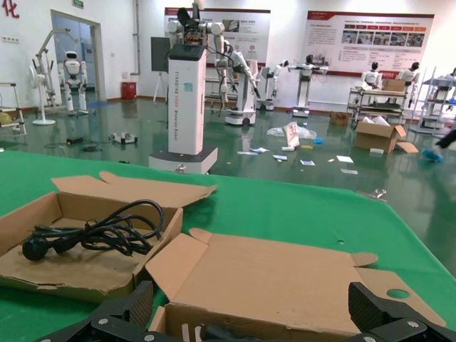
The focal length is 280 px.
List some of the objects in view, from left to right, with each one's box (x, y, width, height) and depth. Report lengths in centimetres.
1. open brown cardboard box: [0, 172, 216, 130], 39.2 cm
2. coiled black power cable: [22, 200, 143, 61], 39.6 cm
3. white pedestal fan: [28, 66, 28, 59], 477.2 cm
4. white humanoid robot: [58, 51, 30, 63], 514.5 cm
5. white mobile robot: [109, 133, 29, 12], 399.0 cm
6. red box: [121, 82, 16, 18], 668.8 cm
7. open brown cardboard box: [145, 229, 300, 113], 34.3 cm
8. white mobile robot: [149, 1, 75, 172], 268.2 cm
9. white humanoid robot: [216, 41, 44, 85], 536.7 cm
10. white humanoid robot: [258, 60, 31, 50], 671.3 cm
11. clear plastic bag: [266, 126, 51, 14], 483.3 cm
12. white humanoid robot: [288, 55, 40, 63], 644.9 cm
13. white paper sheet: [336, 155, 17, 8], 387.9 cm
14. open brown cardboard box: [353, 122, 65, 31], 442.1 cm
15. white humanoid robot: [354, 62, 28, 43], 553.2 cm
16. open brown cardboard box: [382, 79, 23, 13], 549.3 cm
17. white humanoid robot: [396, 62, 24, 46], 531.5 cm

